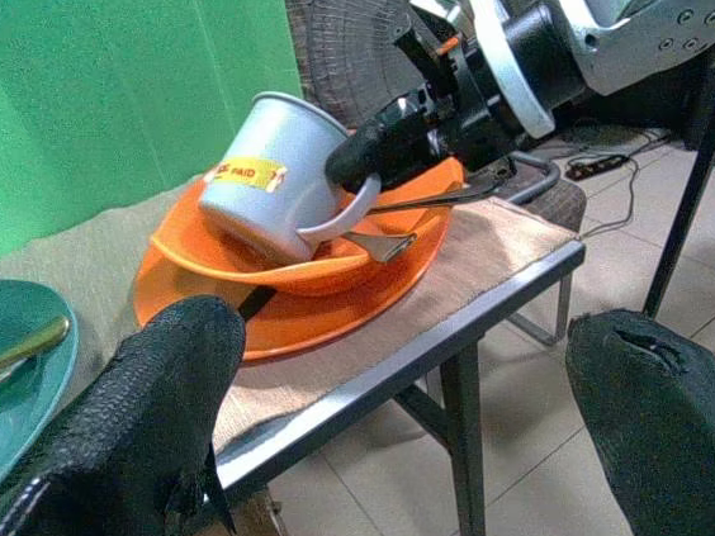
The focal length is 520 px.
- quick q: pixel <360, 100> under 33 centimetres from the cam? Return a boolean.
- False
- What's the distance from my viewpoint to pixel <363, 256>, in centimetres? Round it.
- It's roughly 28 centimetres from the lens.
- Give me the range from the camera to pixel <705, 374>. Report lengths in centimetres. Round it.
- About 7 centimetres.
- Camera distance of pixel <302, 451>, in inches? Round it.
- 11 inches, roughly.
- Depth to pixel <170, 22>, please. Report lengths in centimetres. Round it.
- 44 centimetres from the camera.
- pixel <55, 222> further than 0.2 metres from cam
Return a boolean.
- True
